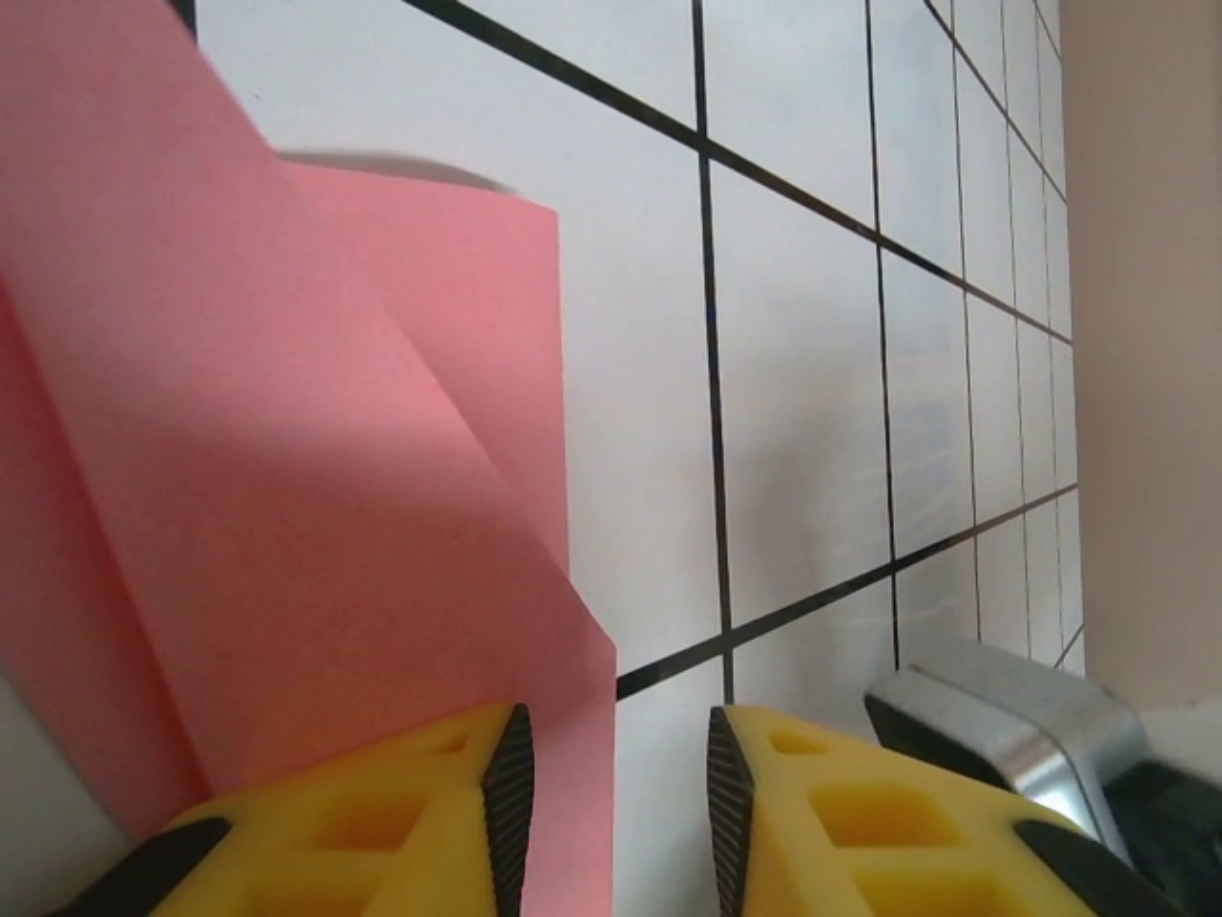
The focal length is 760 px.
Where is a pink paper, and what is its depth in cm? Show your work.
Location: (340, 581)
Endpoints: (123, 576), (432, 375)
Span in the image = sqrt((432 - 123)^2 + (576 - 375)^2) = 369 px
True span: about 4.0 cm
Depth = focal length * true span / span in the image = 760 * 4.0 / 369 = 8.2 cm
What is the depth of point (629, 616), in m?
0.128
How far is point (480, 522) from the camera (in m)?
0.100
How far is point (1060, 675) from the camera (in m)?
0.119
